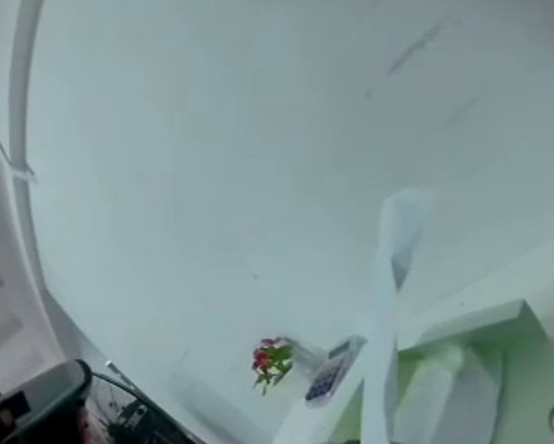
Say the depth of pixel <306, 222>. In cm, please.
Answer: Approx. 48.0 centimeters.
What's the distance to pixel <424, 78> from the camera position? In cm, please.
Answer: Approx. 31.5 centimeters.
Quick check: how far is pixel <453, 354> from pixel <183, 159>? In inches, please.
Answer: Approx. 22.8 inches.
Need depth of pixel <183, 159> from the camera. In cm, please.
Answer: Approx. 59.1 centimeters.
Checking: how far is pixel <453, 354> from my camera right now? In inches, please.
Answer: Approx. 8.8 inches.
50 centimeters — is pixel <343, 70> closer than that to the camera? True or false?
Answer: True.
